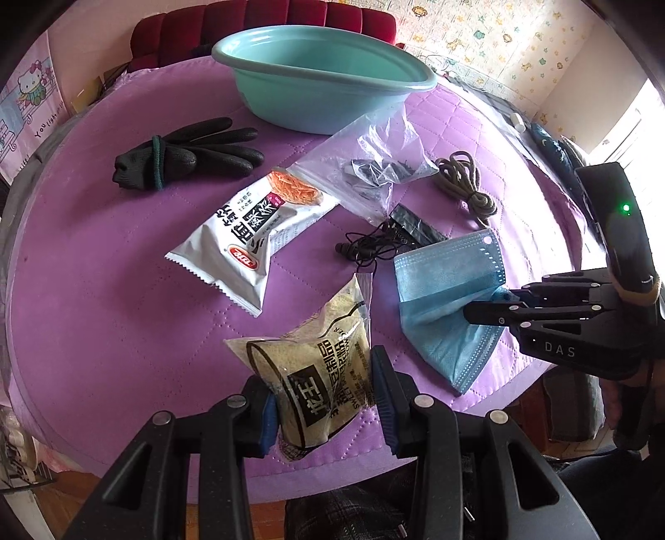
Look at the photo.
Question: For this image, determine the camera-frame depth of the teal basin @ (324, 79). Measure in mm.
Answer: 152

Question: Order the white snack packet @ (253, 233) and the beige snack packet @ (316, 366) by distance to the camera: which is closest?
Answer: beige snack packet

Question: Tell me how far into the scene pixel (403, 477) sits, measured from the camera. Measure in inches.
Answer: 5.7

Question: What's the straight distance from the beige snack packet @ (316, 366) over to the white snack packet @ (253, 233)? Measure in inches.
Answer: 4.3

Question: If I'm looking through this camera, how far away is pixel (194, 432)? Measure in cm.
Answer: 6.4

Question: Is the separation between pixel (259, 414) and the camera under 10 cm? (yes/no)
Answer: yes

